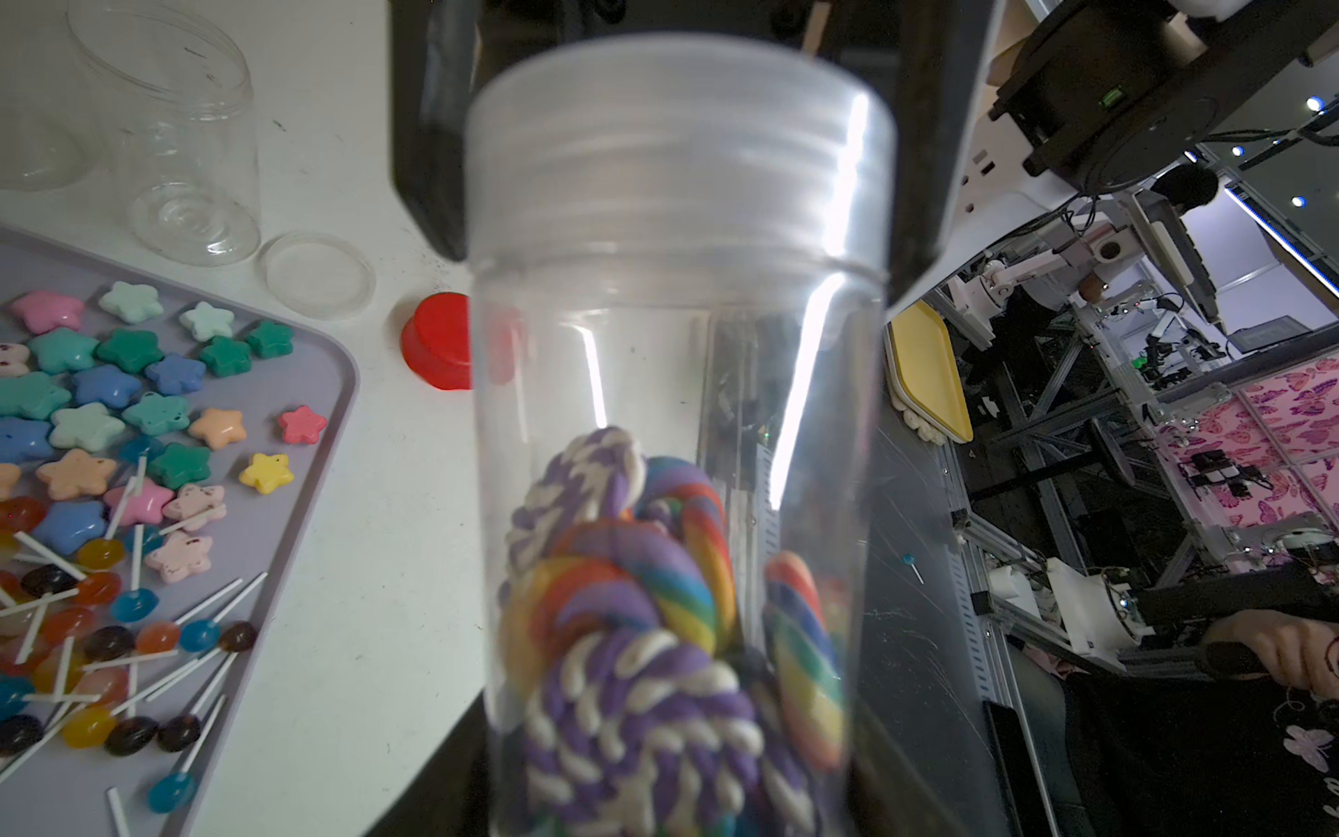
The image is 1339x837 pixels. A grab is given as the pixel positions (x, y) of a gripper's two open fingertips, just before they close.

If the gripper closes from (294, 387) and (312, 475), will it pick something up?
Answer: Yes

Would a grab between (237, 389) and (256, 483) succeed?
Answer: No

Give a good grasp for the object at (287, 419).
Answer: [[292, 397], [311, 466]]

